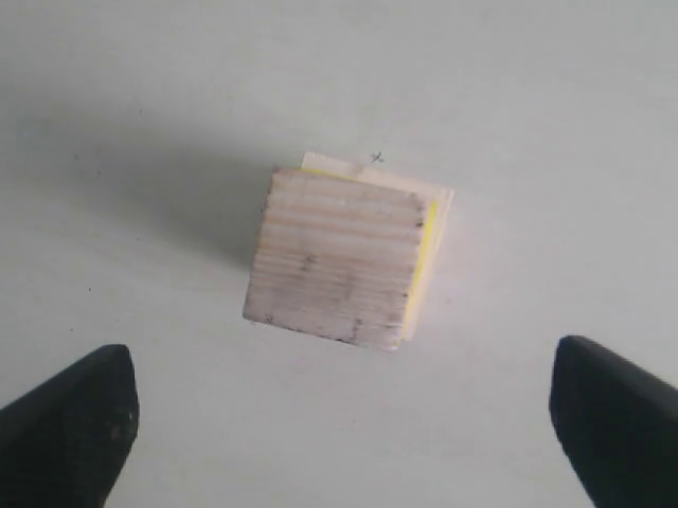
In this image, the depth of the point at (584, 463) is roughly 10.7 centimetres.
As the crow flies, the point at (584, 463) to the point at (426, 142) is 26.1 centimetres.
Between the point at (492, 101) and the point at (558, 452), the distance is 22.7 centimetres.
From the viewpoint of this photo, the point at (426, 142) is 34.6 centimetres away.
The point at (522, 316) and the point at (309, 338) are 13.9 centimetres apart.
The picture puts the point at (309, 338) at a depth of 35.0 centimetres.
